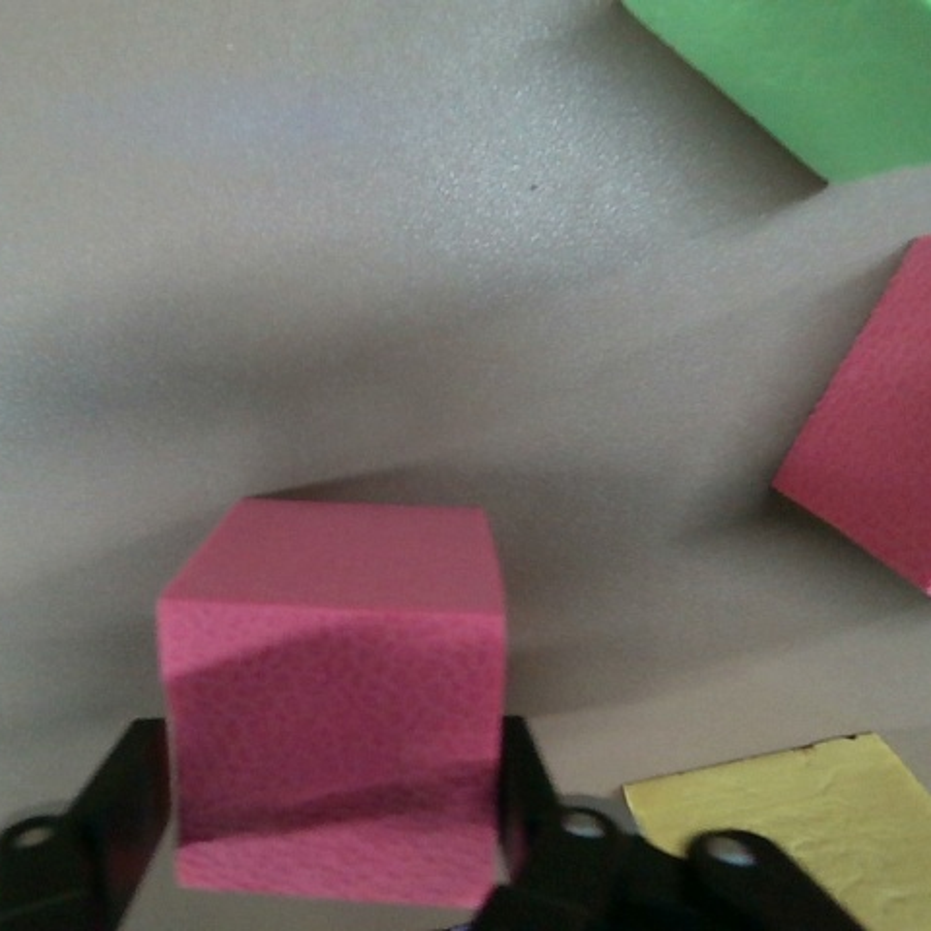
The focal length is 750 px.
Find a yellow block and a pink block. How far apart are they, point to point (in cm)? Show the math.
Yellow block: pixel (836, 803), depth ≈ 17.0 cm
Pink block: pixel (332, 631), depth ≈ 12.4 cm
Offset in the image plane ≈ 12.3 cm
Depth offset = 17.0 - 12.4 = 4.6 cm
Straight-line distance = sqrt(offset in the image plane^2 + depth offset^2) = sqrt(12.3^2 + 4.6^2) = 13.1 cm
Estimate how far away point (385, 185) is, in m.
0.159
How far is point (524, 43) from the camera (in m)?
0.150
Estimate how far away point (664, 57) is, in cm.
14.9
